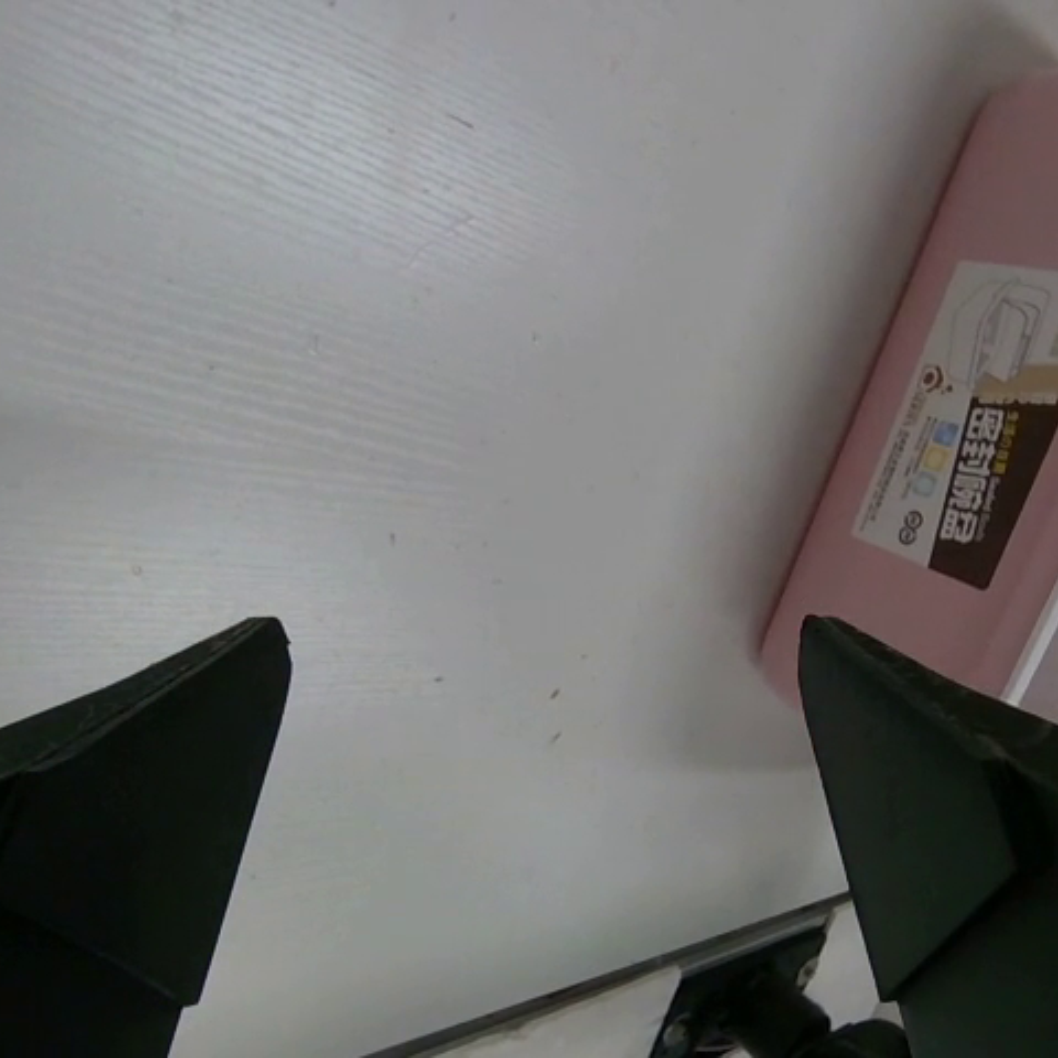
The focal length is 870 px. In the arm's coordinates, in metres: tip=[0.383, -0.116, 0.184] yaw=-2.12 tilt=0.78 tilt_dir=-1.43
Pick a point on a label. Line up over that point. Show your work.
Label: at (1012, 336)
Where the gripper would land: (227, 419)
Gap right in the picture ≈ 0.342 m
Gap up in the picture ≈ -0.004 m
Picture right, in the arm's axes = (cos(yaw), sin(yaw)) = (cos(-2.12), sin(-2.12)) = (-0.522, -0.853)
Picture up, in the arm's axes = (-sin(yaw), cos(yaw)) = (0.853, -0.522)
Move = gap right · picture right + gap up · picture up = 0.342 · (-0.522, -0.853) + (-0.004) · (0.853, -0.522) = (-0.182, -0.290) m
Goal = tip + move = (0.383, -0.116) + (-0.182, -0.290) = (0.201, -0.406) m
Length of the move = √((-0.182)² + (-0.290)²) = 0.342 m
Lined up before the move (within 0.02 m)? 0.342 ≥ 0.02, so no
